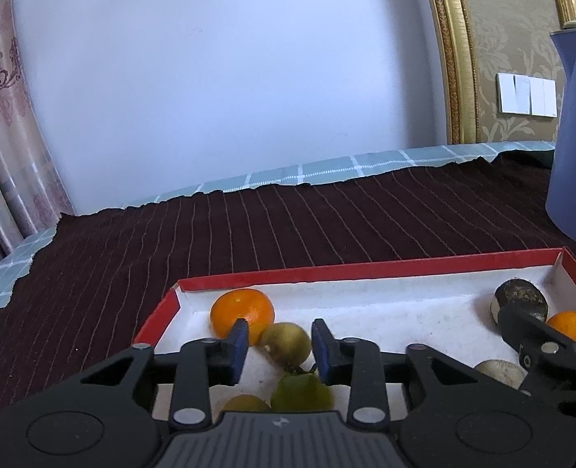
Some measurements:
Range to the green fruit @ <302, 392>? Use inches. 5.4in
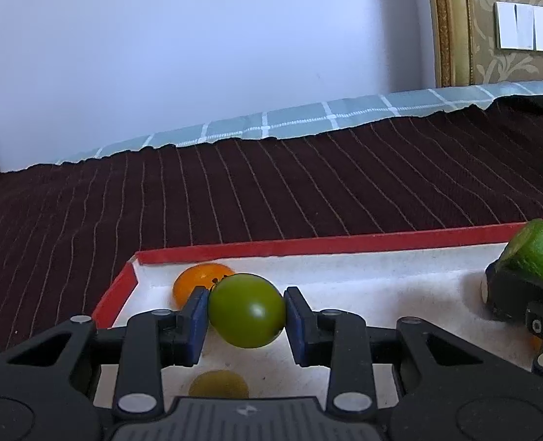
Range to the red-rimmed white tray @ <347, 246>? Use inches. 9.0in
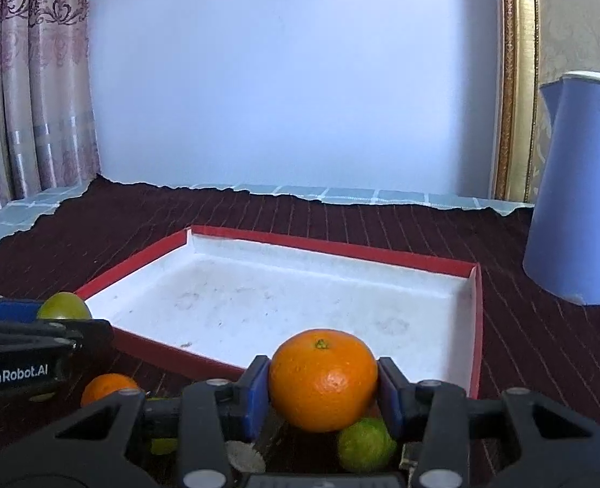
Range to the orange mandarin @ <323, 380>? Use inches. 4.6in
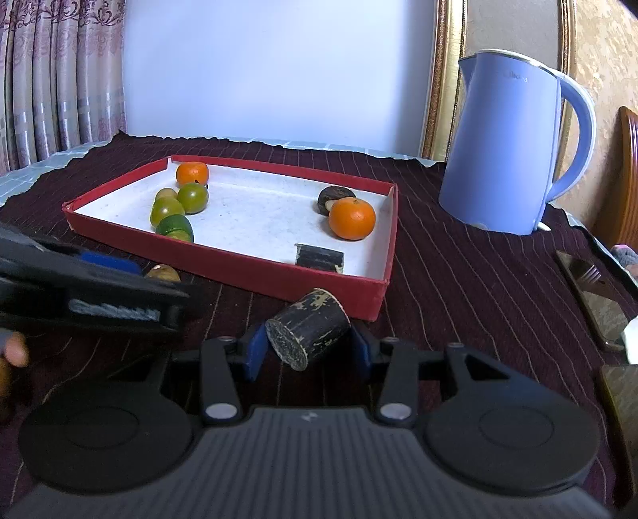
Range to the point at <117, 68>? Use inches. 35.5in
